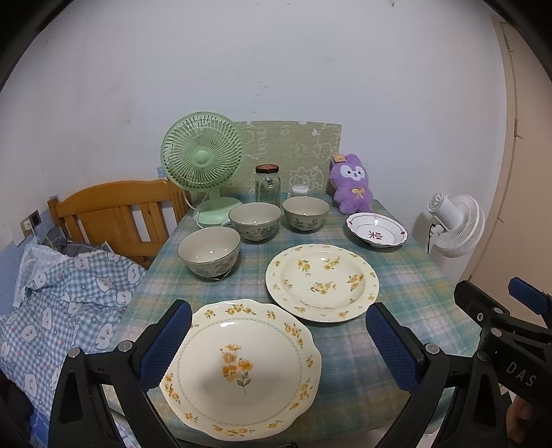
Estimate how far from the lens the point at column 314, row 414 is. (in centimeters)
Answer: 19.5
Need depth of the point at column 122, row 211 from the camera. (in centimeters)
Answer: 73.5
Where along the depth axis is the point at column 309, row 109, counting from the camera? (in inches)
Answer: 24.0
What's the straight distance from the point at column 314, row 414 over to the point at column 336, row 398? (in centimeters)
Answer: 3.6
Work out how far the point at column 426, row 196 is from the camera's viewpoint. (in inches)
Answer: 31.1
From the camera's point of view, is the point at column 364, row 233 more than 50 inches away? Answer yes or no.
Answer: No.
